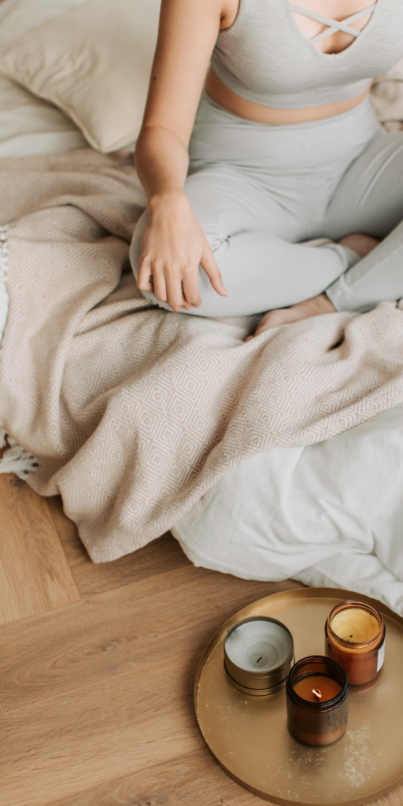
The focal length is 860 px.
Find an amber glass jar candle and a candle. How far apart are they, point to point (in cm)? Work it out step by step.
Amber glass jar candle: at (356, 640), depth ≈ 92.5 cm
Candle: at (316, 700), depth ≈ 88.3 cm
Difference in the image plane ≈ 6.9 cm
Depth difference = 92.5 - 88.3 = 4.2 cm
Total distance = √(difference in the image plane² + depth difference²) = √(6.9² + 4.2²) = 8.1 cm
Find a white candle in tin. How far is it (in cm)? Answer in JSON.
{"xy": [259, 645], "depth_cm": 96.9}
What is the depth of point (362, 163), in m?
1.335
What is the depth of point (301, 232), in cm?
135.8
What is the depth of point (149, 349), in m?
1.170
